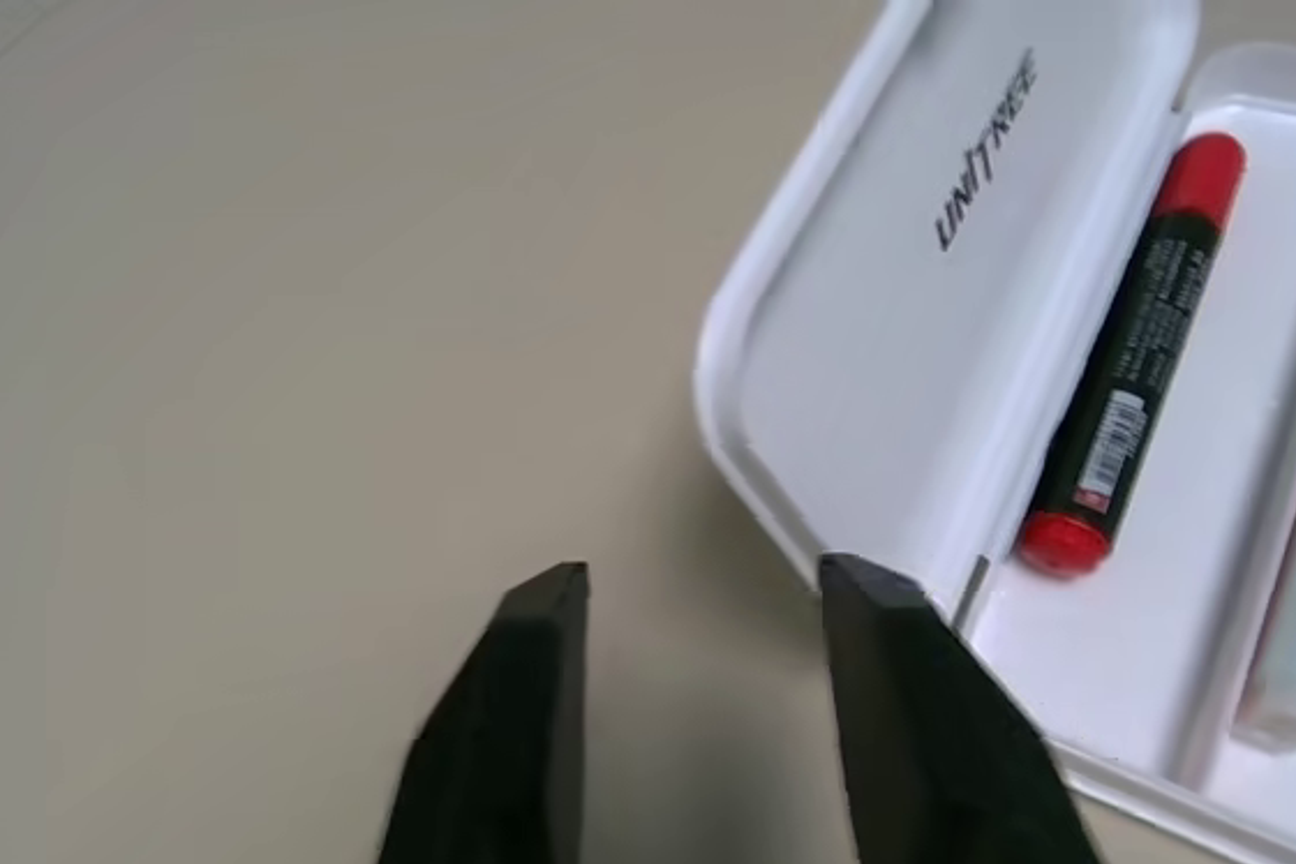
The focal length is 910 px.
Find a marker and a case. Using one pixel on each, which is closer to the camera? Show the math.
Marker: pixel (1096, 451), depth ≈ 18.7 cm
Case: pixel (906, 313), depth ≈ 16.6 cm
Compare the depths: 16.6 < 18.7
Answer: case
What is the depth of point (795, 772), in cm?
18.5
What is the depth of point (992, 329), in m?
0.189
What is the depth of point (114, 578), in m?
0.228
